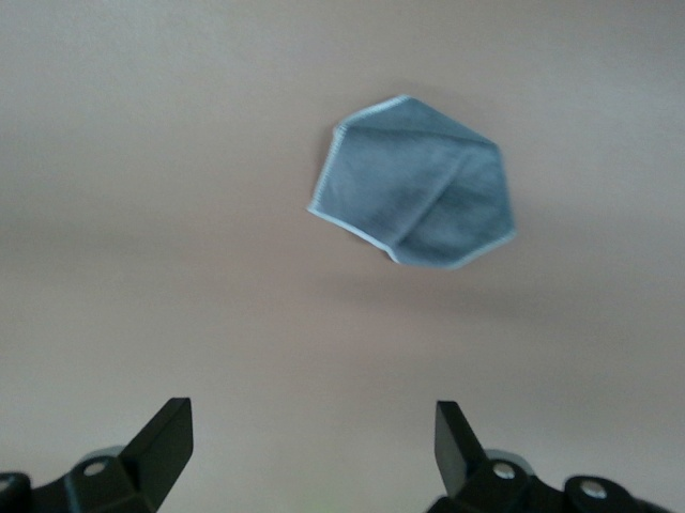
Along the camera's viewing axis, the towel at [412, 198] is 42.7cm out.
The towel at [412, 198] lies at a distance from the spot at pixel [17, 195] of about 41.2cm.
The distance from the camera to the spot at pixel [587, 42] comes out to 38.9cm.
Relative to the camera, the spot at pixel [17, 195] sits at a depth of 42.9cm.
The actual distance between the spot at pixel [3, 175] and the spot at pixel [588, 34] is close to 59.5cm.
For the spot at pixel [588, 34] versus the spot at pixel [660, 371], the deeper object is the spot at pixel [660, 371].
A straight line from the spot at pixel [660, 371] to the spot at pixel [615, 143] would be 30.1cm long.
The distance from the spot at pixel [431, 400] to the spot at pixel [587, 42] is 42.6cm.
